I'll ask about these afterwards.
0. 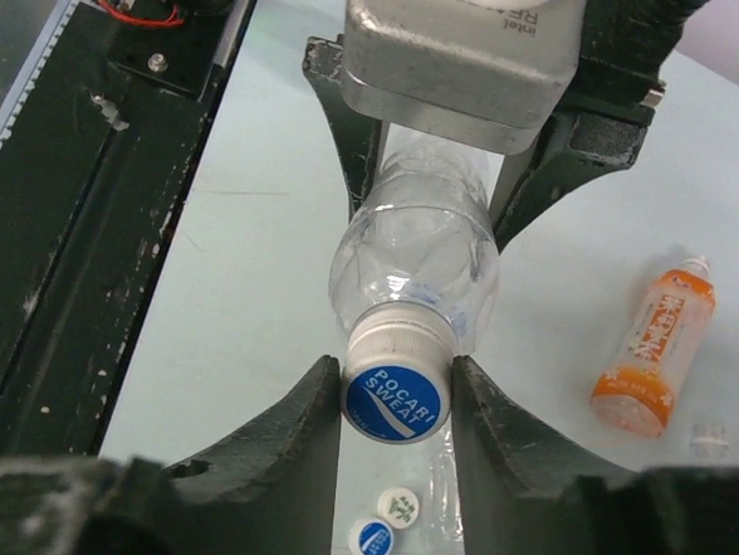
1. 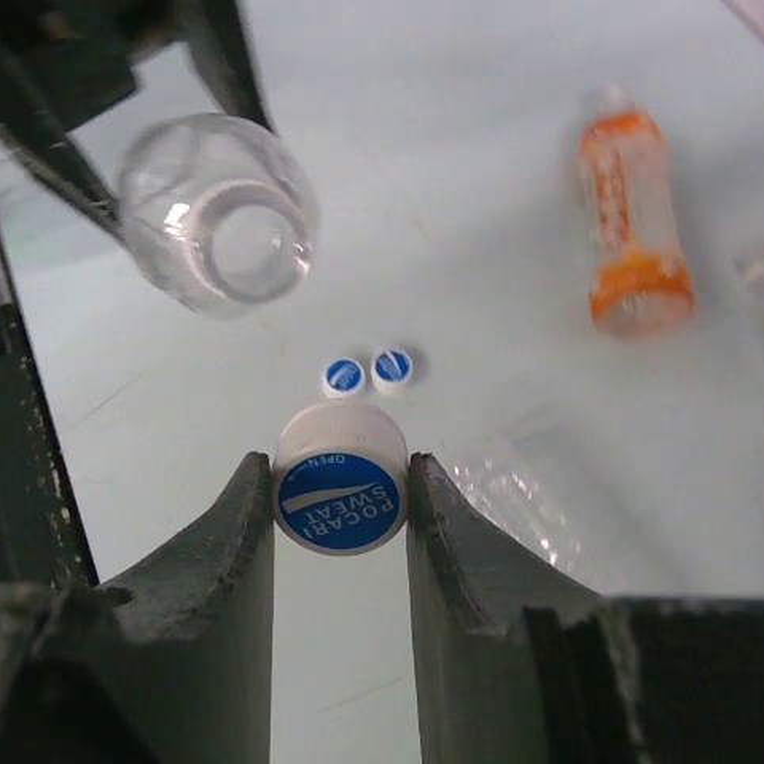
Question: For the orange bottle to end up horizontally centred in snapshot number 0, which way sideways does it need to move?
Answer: Left.

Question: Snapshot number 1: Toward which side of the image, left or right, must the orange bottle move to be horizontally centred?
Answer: Left.

